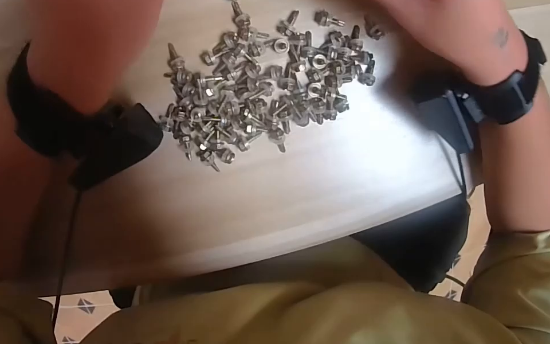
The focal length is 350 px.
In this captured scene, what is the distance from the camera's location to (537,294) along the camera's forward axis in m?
0.218

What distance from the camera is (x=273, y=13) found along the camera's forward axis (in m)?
0.235

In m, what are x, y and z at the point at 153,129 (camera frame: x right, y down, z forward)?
(-0.077, -0.026, 0.214)

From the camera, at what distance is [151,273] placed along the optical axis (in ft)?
0.984

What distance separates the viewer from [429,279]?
0.445 m

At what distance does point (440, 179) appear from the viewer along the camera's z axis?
0.969ft

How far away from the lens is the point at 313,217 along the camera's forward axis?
291mm

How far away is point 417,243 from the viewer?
0.409m

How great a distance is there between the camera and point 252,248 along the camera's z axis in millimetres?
295

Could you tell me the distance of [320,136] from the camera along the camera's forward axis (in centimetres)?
26.8
